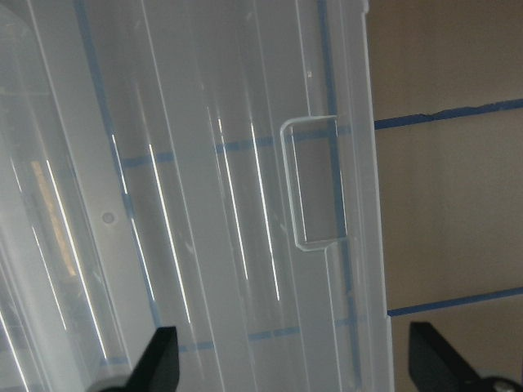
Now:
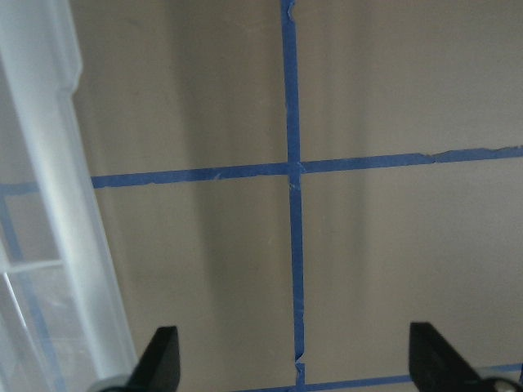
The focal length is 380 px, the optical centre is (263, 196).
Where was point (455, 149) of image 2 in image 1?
[448, 109]
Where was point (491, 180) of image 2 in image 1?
[478, 131]
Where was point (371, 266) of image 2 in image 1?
[396, 207]
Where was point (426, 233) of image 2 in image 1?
[435, 176]
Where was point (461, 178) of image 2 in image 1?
[455, 131]
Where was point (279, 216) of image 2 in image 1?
[323, 170]
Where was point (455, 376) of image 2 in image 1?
on the gripper
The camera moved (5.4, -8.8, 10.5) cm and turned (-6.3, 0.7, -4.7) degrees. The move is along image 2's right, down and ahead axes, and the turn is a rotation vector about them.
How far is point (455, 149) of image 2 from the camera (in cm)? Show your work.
Match in image 1: (448, 109)
Lens distortion: small
Without the rotation = (448, 109) rotated by (6.3, -0.7, 4.7) degrees = (456, 80)
Shift in y = 80 - 149 = -69 px
Pixels from centre = 80 - 196 = -116 px
Depth = (focal length * move down - pixels from centre * move ahead) / shift = (380 * (-8.8) - (-116) * 10.5) / (-69) = (-3344 - (-1218)) / (-69) = -2126 / (-69) = 30.8 cm
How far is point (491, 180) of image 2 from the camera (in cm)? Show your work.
Match in image 1: (478, 131)
Lens distortion: small
Without the rotation = (478, 131) rotated by (6.3, -0.7, 4.7) degrees = (483, 106)
Shift in y = 106 - 180 = -74 px
Pixels from centre = 106 - 196 = -90 px
Depth = (focal length * move down - pixels from centre * move ahead) / shift = (380 * (-8.8) - (-90) * 10.5) / (-74) = (-3344 - (-945)) / (-74) = -2399 / (-74) = 32.4 cm
